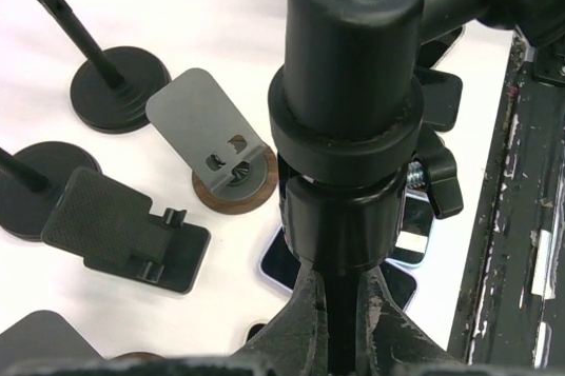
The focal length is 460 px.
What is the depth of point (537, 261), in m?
0.463
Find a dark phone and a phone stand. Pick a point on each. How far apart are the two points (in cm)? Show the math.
Dark phone: at (279, 265), depth ≈ 44.8 cm
Phone stand: at (196, 118), depth ≈ 40.8 cm
Offset across the image ≈ 15.3 cm
Depth offset = 44.8 - 40.8 = 4.0 cm
Distance = √(offset across the image² + depth offset²) = √(15.3² + 4.0²) = 15.8 cm
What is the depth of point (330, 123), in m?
0.080
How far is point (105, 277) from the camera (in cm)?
45.6
